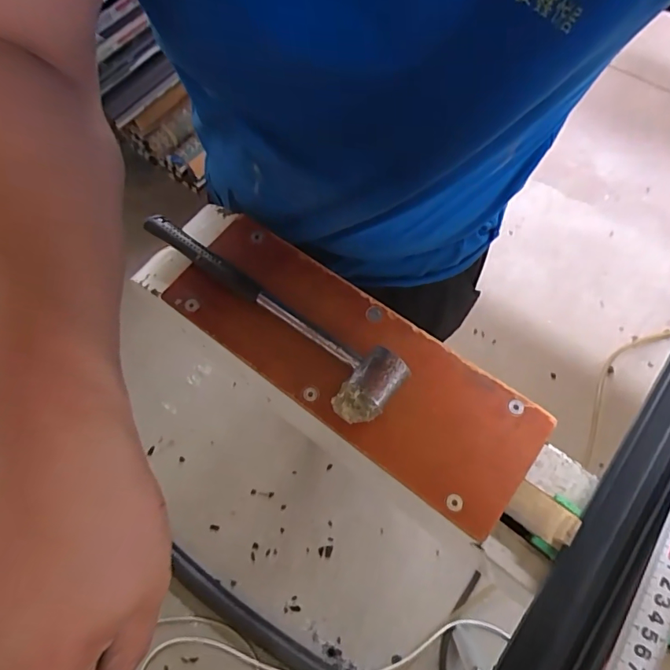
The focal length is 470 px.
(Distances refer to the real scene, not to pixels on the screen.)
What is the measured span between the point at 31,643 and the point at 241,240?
32.2 centimetres

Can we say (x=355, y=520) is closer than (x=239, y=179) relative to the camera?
No

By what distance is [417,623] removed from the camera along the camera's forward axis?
1.146m

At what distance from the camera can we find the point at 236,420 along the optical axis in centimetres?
139.9

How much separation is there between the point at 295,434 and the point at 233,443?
179mm

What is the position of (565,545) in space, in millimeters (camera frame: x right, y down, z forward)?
(171, 157, 349)

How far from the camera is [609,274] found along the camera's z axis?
4.872 ft

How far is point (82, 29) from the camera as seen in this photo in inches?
10.03

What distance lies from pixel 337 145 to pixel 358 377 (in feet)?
0.525

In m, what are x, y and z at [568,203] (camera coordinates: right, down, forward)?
(0.790, -0.447, 1.586)

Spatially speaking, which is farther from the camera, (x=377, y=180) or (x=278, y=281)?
(x=278, y=281)

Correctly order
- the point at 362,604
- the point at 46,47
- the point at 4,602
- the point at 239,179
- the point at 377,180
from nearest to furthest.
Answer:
the point at 4,602 → the point at 46,47 → the point at 377,180 → the point at 239,179 → the point at 362,604

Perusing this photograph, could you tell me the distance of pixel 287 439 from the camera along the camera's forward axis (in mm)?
1392

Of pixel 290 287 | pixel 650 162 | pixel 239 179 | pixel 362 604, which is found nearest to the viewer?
pixel 290 287

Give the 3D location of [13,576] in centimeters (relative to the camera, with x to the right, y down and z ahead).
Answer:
(-11.9, 9.0, 17.5)

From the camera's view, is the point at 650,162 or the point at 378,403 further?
the point at 650,162

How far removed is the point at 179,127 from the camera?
1.492 m

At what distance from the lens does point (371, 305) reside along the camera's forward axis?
0.394m

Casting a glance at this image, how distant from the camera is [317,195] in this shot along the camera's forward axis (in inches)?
14.81

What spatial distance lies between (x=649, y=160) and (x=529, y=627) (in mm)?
1834

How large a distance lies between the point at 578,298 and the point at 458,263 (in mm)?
1125

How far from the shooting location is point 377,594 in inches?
46.77

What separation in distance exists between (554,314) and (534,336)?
0.338 feet
